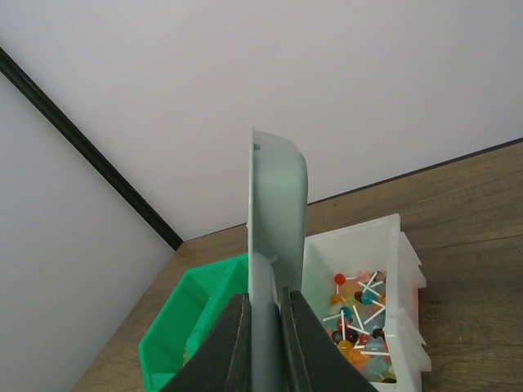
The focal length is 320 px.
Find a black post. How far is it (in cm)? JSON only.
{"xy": [41, 101], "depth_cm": 77.6}
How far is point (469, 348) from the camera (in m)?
0.270
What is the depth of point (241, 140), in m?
0.647
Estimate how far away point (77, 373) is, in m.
0.692
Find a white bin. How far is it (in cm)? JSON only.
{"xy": [374, 245], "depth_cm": 35.9}
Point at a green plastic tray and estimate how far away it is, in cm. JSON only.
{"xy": [185, 318], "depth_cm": 50.4}
